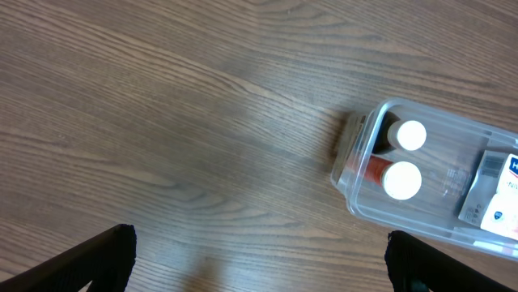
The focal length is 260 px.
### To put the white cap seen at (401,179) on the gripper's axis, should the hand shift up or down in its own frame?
Down.

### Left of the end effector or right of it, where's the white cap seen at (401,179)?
Right.

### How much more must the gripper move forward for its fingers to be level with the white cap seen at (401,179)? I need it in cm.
12.2 cm.

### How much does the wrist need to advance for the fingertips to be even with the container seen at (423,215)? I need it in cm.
23.6 cm.

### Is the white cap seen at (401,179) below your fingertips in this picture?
No.

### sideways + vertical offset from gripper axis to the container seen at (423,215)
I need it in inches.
Right 9.6 in, down 7.6 in.

